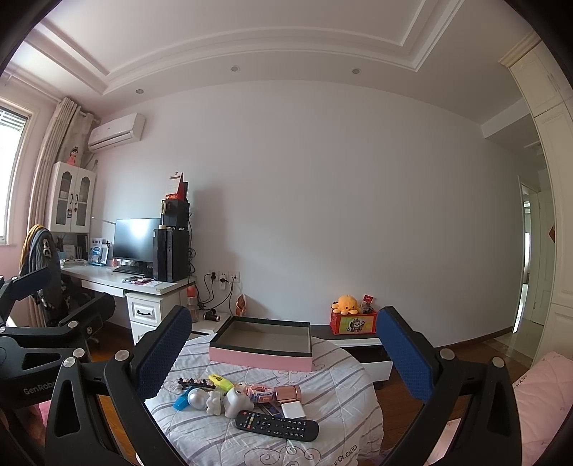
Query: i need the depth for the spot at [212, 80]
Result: 162.2cm
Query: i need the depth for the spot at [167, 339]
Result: 8.4cm
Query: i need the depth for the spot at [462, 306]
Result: 160.4cm
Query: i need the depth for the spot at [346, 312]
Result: 144.5cm
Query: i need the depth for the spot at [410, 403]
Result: 102.4cm
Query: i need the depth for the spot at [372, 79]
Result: 149.7cm
